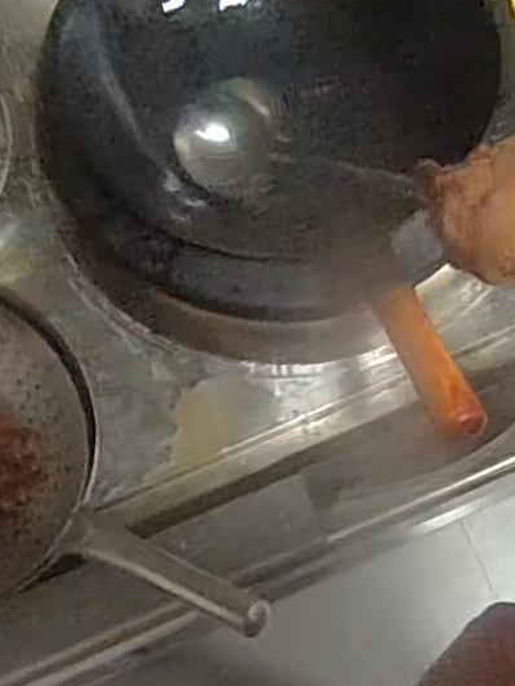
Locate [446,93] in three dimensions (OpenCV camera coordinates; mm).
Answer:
(183, -232, 832)

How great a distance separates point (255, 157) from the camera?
2.817 ft

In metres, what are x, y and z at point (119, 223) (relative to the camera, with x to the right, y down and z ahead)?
(-0.129, -0.108, 0.843)

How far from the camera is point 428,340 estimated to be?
2.049 feet

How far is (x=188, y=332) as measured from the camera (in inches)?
33.85

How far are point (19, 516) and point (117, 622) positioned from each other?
5.87 inches

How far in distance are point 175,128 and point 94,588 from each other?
1.503ft

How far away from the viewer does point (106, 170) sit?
0.829 metres

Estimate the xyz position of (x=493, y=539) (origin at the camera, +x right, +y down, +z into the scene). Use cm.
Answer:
(42.2, 35.3, 142.5)

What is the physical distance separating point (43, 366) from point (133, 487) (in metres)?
0.141

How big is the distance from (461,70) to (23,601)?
65.2 centimetres

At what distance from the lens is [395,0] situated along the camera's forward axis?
2.784ft

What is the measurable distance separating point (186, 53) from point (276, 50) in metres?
0.087

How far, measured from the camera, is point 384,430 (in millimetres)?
763

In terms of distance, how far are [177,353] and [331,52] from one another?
32.9cm

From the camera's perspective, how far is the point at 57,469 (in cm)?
80.8

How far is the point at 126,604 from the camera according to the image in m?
0.844

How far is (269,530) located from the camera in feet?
2.461

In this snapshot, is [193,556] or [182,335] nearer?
[193,556]
